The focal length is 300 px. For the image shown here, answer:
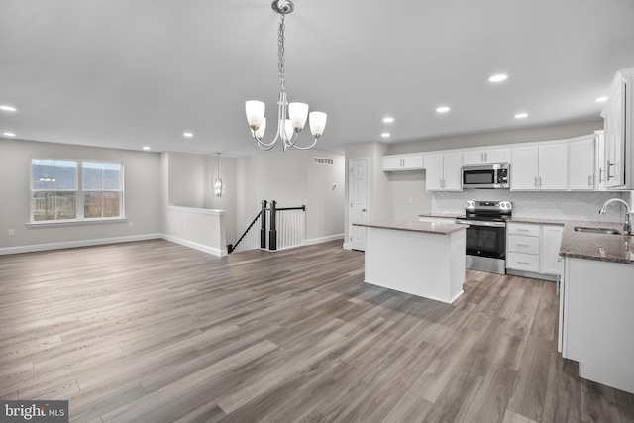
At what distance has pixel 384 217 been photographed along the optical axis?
22.3ft

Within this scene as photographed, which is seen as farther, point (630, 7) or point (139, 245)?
point (139, 245)

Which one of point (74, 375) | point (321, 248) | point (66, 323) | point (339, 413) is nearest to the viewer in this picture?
point (339, 413)

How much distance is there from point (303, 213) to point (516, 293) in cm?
480

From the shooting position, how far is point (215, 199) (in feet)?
30.5

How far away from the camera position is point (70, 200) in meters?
7.13

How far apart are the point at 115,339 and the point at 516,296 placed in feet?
15.1

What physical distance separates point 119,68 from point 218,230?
3949 mm

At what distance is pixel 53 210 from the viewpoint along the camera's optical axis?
692 cm

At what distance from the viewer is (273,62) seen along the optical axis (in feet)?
8.76

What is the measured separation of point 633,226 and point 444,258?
2465mm

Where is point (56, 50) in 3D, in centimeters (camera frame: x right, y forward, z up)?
(-211, 241, 131)

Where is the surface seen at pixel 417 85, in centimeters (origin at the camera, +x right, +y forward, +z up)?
(109, 321, 136)

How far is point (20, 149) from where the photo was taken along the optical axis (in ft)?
21.2

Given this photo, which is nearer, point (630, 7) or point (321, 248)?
point (630, 7)

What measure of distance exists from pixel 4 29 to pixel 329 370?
3388mm

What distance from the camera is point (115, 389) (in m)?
2.02

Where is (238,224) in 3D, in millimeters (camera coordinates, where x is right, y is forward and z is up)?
(-2603, 9789, -426)

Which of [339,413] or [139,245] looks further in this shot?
[139,245]

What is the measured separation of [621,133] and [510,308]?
215cm

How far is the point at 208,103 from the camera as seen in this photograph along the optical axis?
3.84m

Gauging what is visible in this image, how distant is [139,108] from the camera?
4047 mm

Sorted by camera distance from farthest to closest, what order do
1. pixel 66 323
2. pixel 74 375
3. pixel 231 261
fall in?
pixel 231 261, pixel 66 323, pixel 74 375
